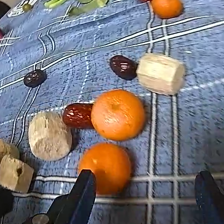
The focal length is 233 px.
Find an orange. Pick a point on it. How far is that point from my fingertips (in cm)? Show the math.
Where the fingertips would meet: at (145, 178), depth ≈ 12.9 cm
Orange: at (106, 168), depth ≈ 13.2 cm
Forward = object depth − fingertip depth = 13.2 − 12.9 = 0.3 cm
Right of the fingertips ≈ -2.3 cm
Down from the fingertips ≈ -0.5 cm
Distance = √(forward² + right² + down²) = √(0.3² + (-2.3)² + (-0.5)²) = 2.4 cm
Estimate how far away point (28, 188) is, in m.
0.163
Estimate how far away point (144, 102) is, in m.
0.180
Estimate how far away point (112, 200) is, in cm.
14.2
